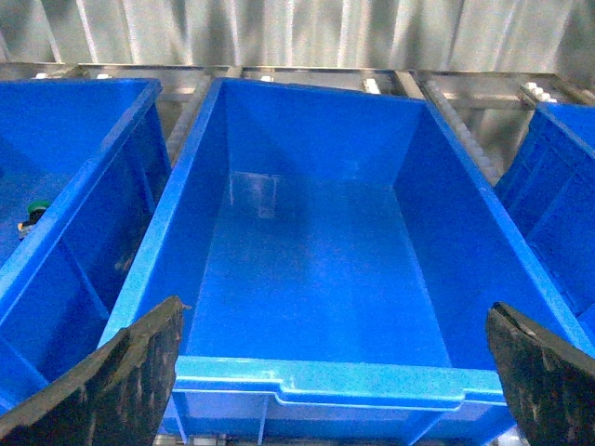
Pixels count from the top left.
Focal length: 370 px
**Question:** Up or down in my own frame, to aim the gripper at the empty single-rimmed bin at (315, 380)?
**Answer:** Down

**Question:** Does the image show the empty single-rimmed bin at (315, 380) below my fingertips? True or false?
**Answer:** True

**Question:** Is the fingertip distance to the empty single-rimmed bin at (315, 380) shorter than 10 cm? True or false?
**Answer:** False

